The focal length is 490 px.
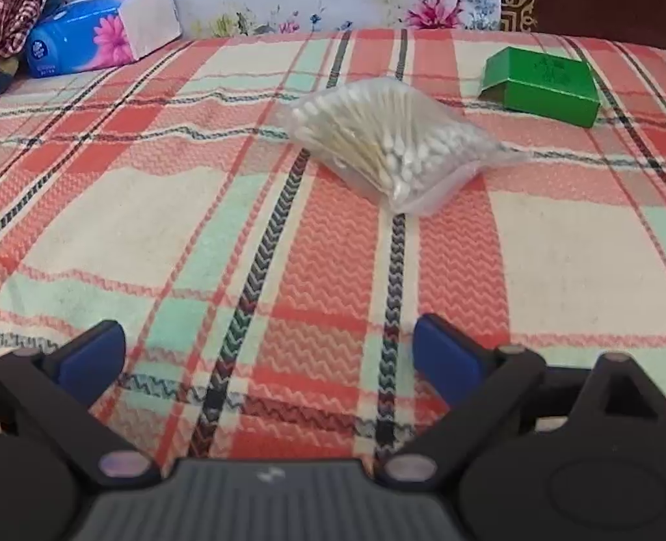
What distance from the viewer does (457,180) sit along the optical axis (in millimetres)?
202

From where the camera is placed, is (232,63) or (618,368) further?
(232,63)

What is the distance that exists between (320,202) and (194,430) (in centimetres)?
11.4

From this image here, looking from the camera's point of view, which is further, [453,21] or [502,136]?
[453,21]

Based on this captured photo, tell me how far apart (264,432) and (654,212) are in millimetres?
199

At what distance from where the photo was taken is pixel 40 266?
183 millimetres

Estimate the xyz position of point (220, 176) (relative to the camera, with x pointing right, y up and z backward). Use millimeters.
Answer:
(-54, 46, -228)

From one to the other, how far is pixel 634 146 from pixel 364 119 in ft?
0.555

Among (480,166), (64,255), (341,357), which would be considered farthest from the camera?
(480,166)

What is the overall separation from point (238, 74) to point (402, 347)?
0.848ft

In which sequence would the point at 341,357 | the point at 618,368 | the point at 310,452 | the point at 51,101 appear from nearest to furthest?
the point at 618,368 → the point at 310,452 → the point at 341,357 → the point at 51,101

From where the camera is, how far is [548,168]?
22.5cm

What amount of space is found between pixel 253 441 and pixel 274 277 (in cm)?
6.7

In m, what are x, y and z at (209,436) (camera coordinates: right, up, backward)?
(-0.034, -0.048, -0.129)

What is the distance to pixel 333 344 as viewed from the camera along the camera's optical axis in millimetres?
154

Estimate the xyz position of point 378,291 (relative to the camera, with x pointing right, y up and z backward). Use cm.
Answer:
(1.6, -0.8, -17.0)

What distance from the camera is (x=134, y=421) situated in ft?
0.429

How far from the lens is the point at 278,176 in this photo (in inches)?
8.87

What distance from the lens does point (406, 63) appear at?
1.063 ft

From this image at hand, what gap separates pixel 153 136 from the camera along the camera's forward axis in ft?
0.868

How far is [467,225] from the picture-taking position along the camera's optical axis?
19.5 cm

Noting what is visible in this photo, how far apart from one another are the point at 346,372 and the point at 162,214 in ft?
0.380

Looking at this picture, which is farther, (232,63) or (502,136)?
(232,63)
